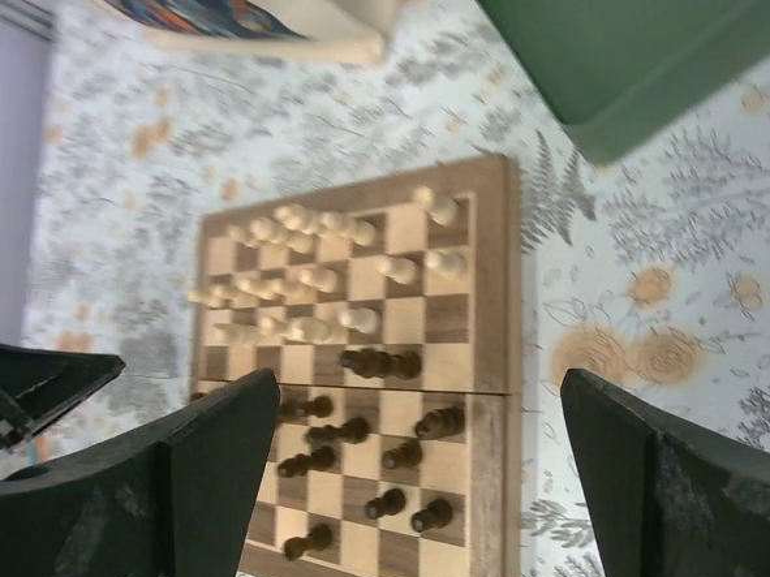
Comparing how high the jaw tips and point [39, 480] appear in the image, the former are higher.
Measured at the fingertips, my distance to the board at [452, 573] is 19.6 cm.
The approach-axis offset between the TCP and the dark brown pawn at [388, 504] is 3.0 cm.
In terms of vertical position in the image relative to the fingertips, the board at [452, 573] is further down.
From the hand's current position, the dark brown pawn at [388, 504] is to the left.
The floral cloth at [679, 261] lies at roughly 27.1 cm from the camera.
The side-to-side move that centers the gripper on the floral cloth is 14.0 cm right.
